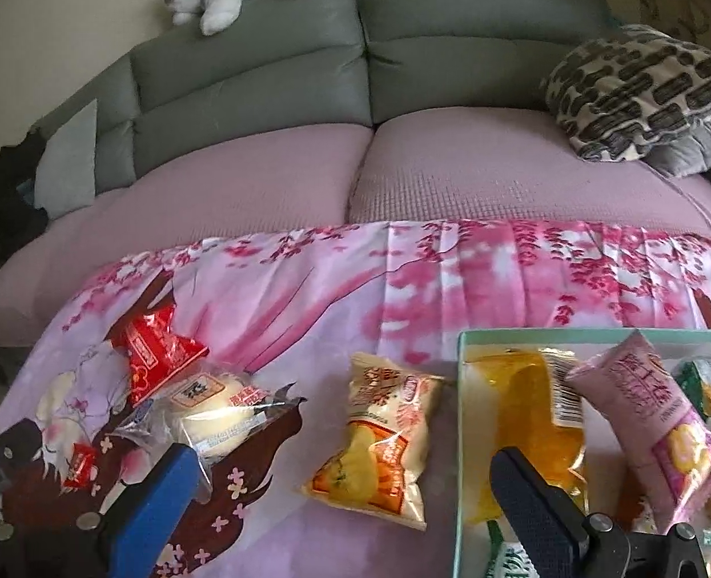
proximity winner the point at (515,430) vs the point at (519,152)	point at (515,430)
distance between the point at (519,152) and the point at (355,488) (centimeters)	51
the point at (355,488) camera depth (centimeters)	14
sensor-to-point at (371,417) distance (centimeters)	16
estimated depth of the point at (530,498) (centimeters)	7
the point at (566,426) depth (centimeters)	13
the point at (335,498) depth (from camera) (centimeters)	14
